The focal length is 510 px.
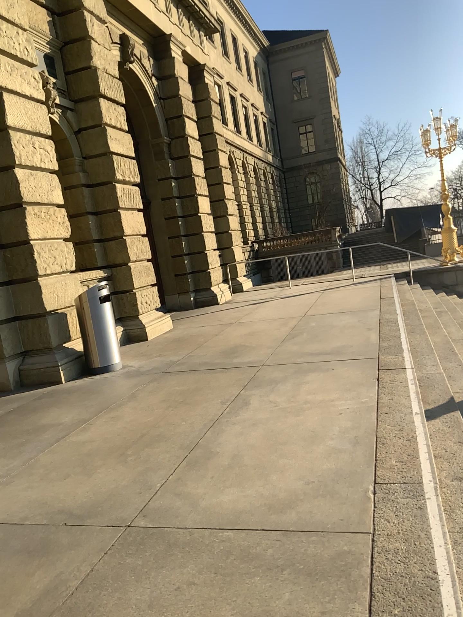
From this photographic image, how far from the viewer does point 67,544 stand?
2.84 meters

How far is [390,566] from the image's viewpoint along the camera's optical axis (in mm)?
2291

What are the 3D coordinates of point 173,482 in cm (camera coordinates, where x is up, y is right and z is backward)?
(-120, -38, -340)

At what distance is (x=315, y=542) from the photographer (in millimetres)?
2539

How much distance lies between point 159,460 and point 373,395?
6.44ft

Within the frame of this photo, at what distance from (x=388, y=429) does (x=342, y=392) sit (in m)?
0.99

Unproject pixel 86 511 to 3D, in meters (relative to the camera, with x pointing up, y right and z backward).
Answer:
(-1.30, -0.89, -3.18)

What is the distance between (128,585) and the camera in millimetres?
2414

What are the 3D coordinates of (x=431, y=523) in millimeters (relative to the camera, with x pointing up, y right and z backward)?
(-1107, 1006, -2557)

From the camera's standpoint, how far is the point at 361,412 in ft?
13.7

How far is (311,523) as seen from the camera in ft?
8.89

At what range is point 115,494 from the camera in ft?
11.0

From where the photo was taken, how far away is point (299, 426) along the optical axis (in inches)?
160

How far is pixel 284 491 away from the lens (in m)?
3.07

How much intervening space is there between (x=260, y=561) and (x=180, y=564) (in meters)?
0.40

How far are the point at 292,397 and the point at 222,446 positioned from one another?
1.10 meters
